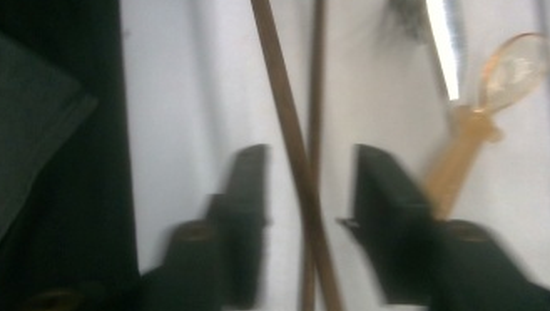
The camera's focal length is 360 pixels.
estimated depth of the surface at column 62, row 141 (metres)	0.213
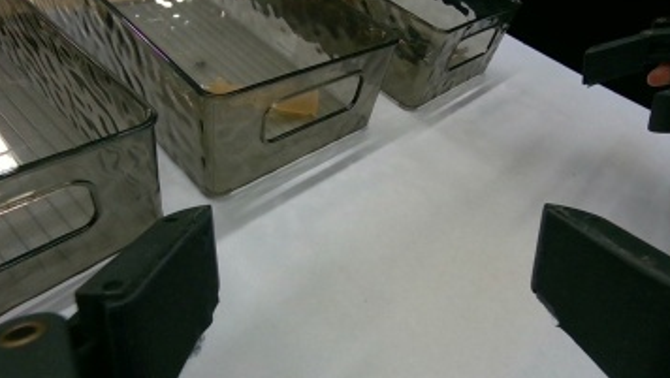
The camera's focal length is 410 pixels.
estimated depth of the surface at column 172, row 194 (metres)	0.245
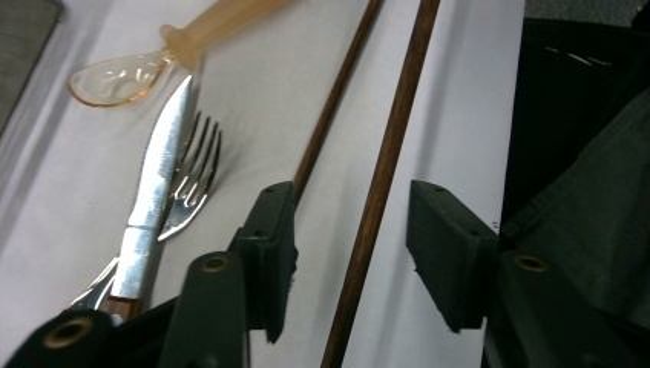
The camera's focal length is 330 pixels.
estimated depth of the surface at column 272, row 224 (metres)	0.077
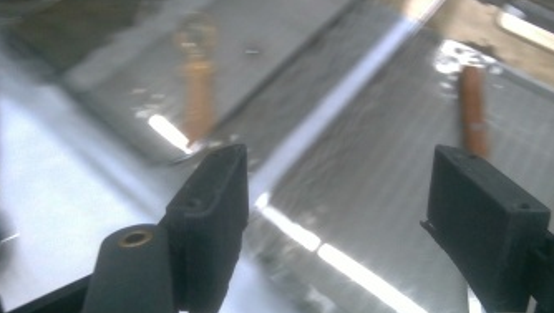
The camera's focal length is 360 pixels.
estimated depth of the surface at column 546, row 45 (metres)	0.253
